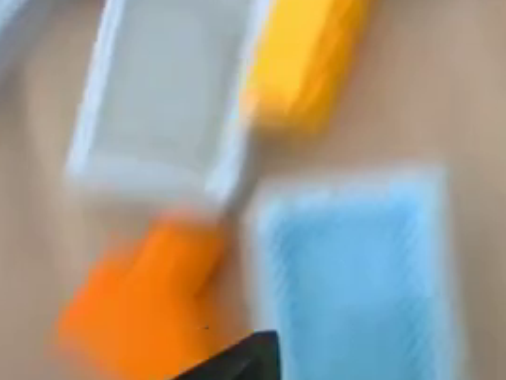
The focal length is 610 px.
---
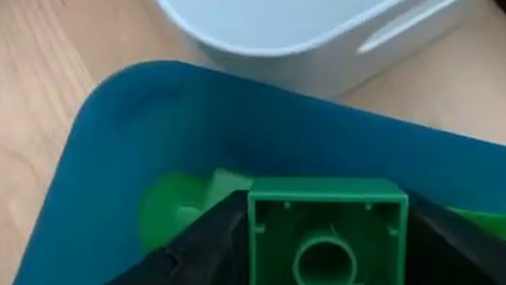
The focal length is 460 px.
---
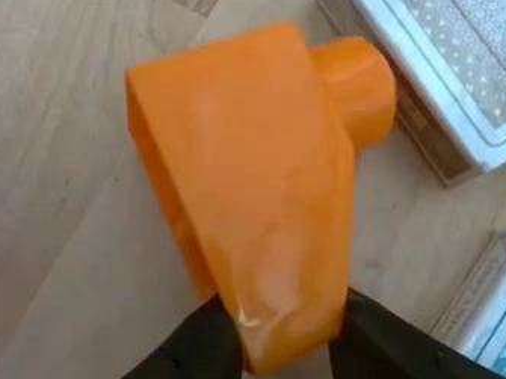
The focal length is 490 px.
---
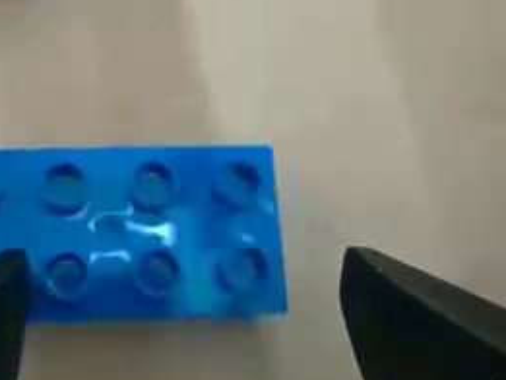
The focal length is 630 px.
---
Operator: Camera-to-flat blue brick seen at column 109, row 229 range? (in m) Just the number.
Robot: 0.112
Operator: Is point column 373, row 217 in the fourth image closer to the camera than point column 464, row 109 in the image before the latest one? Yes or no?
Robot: no
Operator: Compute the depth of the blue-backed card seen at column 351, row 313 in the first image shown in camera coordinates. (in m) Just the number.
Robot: 0.201
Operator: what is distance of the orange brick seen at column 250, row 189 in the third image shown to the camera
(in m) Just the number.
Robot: 0.094
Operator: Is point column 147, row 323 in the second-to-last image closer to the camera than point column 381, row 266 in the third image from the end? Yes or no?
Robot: no
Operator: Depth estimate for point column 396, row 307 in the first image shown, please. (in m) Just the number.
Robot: 0.197
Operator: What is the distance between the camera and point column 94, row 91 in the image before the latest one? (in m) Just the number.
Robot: 0.135
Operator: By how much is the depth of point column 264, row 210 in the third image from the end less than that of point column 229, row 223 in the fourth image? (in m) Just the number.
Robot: 0.022
